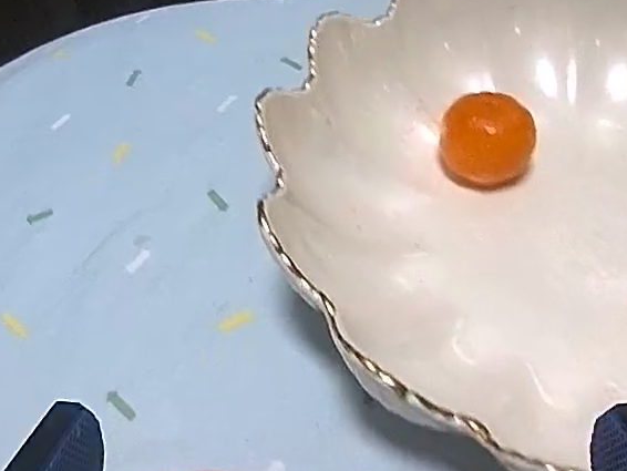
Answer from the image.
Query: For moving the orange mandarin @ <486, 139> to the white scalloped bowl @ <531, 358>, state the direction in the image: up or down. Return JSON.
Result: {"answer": "down"}
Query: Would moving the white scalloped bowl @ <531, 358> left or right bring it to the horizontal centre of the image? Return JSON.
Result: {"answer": "left"}
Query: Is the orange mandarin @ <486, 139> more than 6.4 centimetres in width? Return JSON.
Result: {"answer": false}
